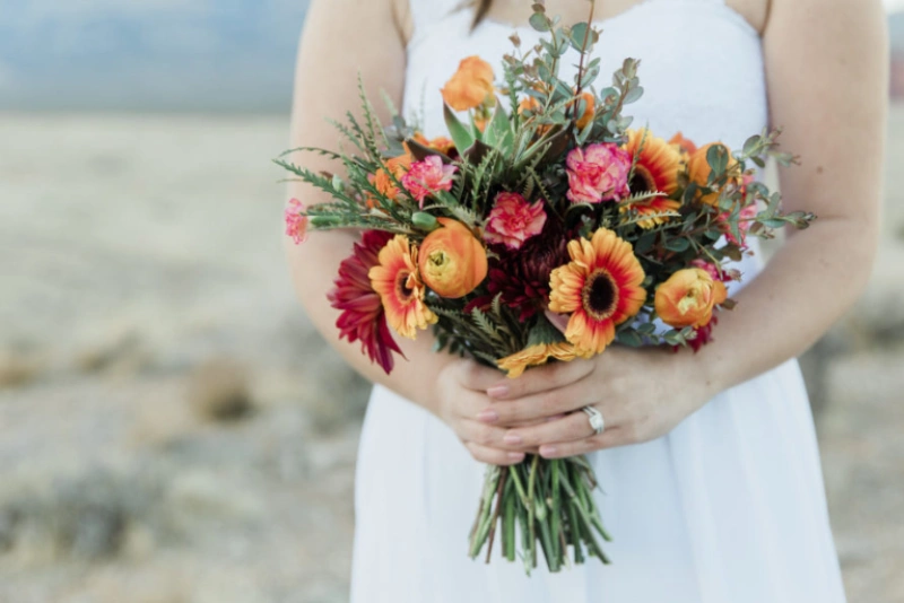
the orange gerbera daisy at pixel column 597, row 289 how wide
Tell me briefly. Around 90 mm across.
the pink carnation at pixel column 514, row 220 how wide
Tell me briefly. Around 45 mm across.
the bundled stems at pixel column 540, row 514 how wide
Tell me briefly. Around 90 mm across.
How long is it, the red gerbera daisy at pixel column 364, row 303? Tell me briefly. Somewhere around 107 mm.
